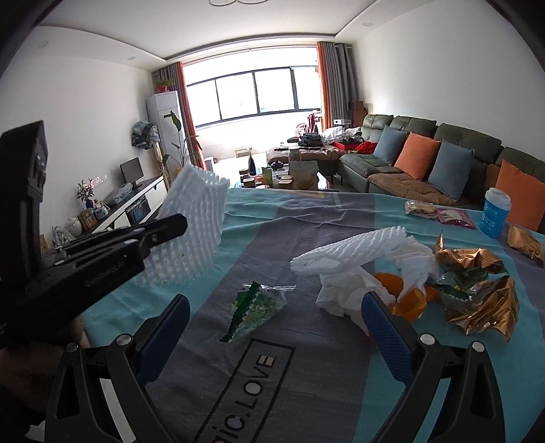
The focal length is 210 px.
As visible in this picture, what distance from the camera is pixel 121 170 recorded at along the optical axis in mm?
2112

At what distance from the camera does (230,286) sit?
22.4cm

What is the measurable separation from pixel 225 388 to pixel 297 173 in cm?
112.9

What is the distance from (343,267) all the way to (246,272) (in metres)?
0.125

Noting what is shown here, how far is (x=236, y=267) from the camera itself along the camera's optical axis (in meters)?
0.252

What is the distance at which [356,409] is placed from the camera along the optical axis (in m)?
0.094

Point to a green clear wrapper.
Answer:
(256, 305)

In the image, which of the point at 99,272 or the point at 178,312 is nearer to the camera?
the point at 99,272

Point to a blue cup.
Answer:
(495,212)

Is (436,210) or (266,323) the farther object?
(436,210)

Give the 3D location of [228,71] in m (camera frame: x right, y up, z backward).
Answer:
(-1.031, 3.515, -3.966)

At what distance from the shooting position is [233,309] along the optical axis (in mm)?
194

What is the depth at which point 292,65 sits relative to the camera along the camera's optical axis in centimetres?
401.7

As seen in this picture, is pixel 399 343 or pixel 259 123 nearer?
pixel 399 343

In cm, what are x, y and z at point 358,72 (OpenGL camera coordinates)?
(150.1, 268.5, -283.6)

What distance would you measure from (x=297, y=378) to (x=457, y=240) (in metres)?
0.299

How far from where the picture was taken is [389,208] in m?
0.339

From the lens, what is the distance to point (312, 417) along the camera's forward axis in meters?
0.095

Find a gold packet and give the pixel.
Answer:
(526,243)

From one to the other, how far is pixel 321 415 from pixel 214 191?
0.201m
